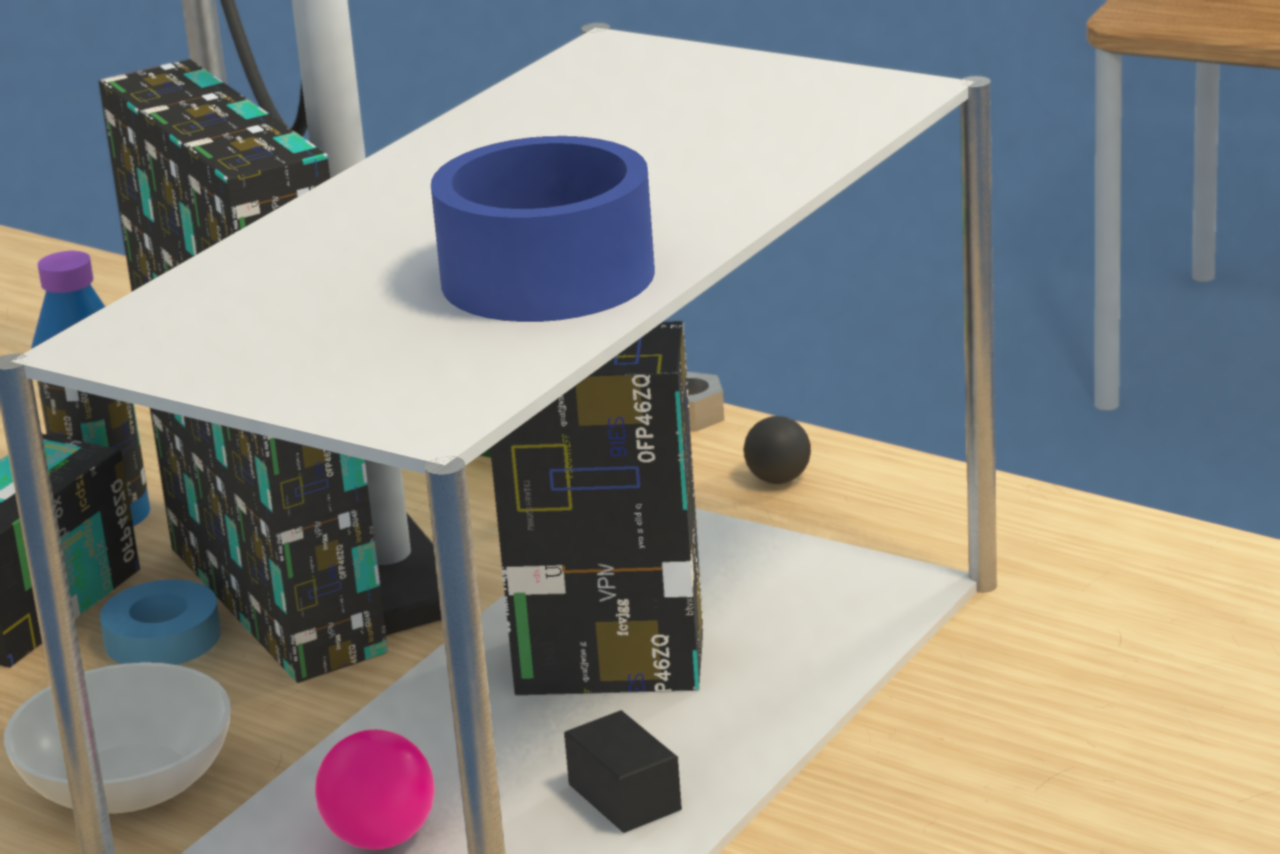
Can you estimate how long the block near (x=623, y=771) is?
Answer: About 0.2 ft
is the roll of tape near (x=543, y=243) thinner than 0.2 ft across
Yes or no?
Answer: No
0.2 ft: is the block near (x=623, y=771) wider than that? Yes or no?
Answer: No
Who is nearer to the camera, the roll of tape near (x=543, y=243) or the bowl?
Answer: The roll of tape
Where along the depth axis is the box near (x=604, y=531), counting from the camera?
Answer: About 4.8 ft
